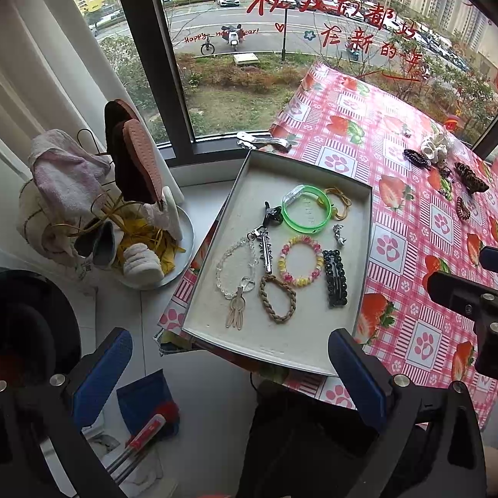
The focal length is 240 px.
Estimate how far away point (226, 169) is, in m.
0.945
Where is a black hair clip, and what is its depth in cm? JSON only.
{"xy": [334, 270], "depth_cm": 31.1}
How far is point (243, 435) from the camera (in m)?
0.706
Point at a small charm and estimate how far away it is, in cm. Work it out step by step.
Position in the image: (236, 305)
Endpoints: (233, 325), (240, 286)
Size in the image = sqrt((240 - 233)**2 + (325 - 286)**2) = 40 px
True size ~ 5.2 cm
Depth = focal length * true size / size in the image = 240 * 5.2 / 40 = 31.2 cm
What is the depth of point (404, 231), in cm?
32.8
